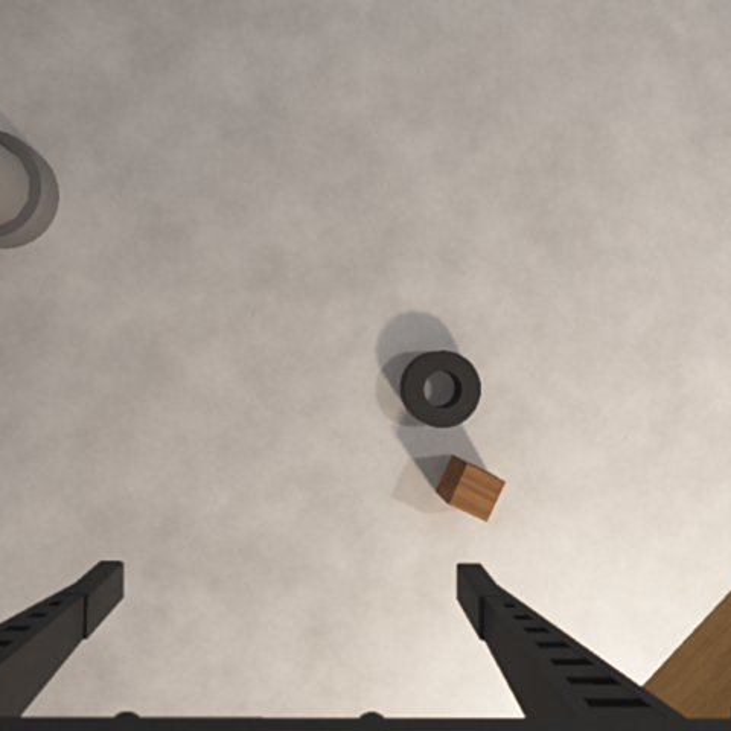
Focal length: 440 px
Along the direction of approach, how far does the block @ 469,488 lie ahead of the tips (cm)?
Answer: Around 21.3 centimeters.
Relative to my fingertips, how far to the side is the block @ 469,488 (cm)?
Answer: Right by 12.6 centimeters.
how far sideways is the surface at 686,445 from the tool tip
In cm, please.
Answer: Right by 33.8 centimeters.
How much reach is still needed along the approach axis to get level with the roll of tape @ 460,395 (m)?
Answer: Around 0.230 meters.
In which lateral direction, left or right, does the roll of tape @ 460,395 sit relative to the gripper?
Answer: Right.
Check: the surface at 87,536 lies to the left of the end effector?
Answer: Yes.
